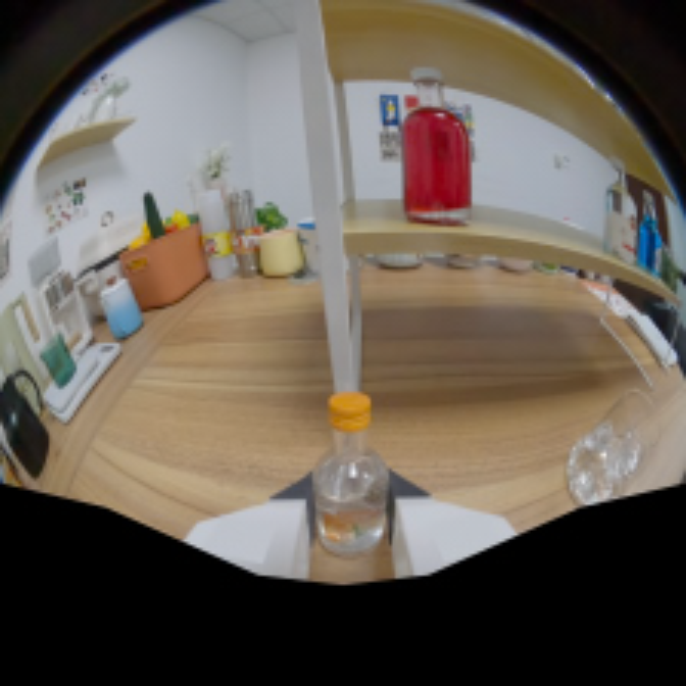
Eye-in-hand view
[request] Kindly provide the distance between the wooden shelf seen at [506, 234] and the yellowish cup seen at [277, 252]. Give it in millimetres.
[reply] 469 millimeters
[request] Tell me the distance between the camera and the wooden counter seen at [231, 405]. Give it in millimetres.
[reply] 247 millimeters
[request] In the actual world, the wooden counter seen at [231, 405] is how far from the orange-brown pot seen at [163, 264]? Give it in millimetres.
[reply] 382 millimeters
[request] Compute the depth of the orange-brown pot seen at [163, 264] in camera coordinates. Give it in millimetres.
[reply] 433 millimeters
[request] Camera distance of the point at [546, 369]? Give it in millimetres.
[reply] 246 millimeters
